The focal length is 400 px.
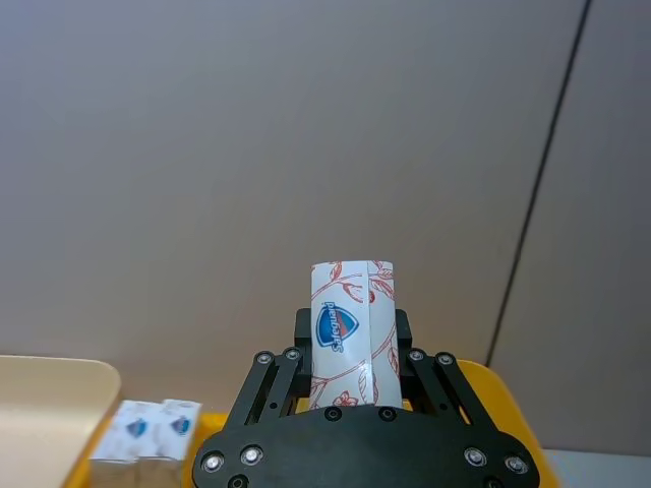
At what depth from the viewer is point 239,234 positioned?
37.0 cm

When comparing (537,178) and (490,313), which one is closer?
(537,178)

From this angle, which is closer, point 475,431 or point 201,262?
point 475,431

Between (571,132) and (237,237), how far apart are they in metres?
0.297

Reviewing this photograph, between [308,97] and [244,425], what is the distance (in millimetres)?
262

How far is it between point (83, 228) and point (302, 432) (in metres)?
0.349

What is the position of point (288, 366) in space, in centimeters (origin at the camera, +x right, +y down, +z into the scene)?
(-1.4, 4.4, 14.3)

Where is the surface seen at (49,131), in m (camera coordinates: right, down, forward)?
(-0.238, -0.096, 0.339)

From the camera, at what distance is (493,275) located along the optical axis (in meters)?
0.377

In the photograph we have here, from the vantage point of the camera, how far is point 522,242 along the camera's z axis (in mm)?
362

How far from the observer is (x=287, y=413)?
0.136m

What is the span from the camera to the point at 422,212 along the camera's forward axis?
35.5 centimetres

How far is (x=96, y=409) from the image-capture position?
0.442m

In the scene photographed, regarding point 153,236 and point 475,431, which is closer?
point 475,431

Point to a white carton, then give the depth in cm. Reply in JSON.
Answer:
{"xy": [351, 337], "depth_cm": 14.5}

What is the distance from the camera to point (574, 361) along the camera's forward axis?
1.358 ft

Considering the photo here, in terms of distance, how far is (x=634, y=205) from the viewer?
1.124ft

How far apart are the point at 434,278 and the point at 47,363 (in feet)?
1.397
